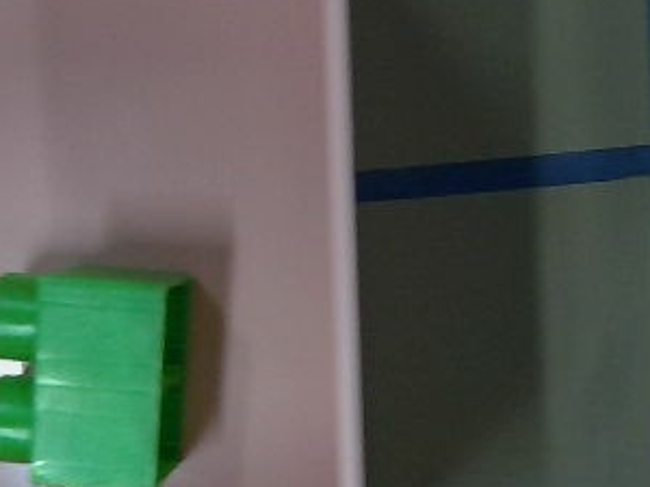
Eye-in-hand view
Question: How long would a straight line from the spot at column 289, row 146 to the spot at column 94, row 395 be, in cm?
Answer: 9.6 centimetres or so.

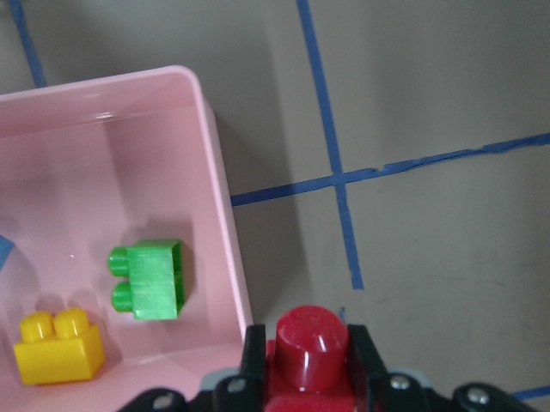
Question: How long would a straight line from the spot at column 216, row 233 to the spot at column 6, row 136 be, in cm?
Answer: 20.4 centimetres or so.

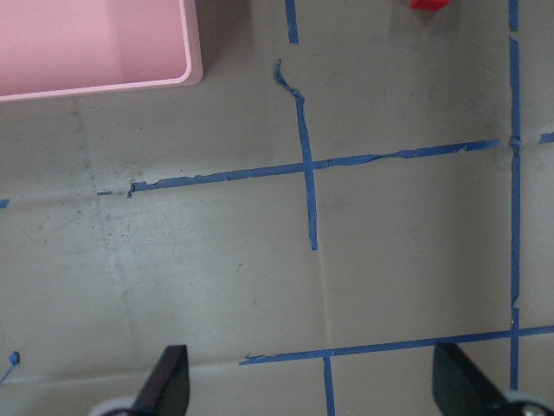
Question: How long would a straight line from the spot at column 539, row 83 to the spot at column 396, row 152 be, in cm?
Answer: 17.3 centimetres or so.

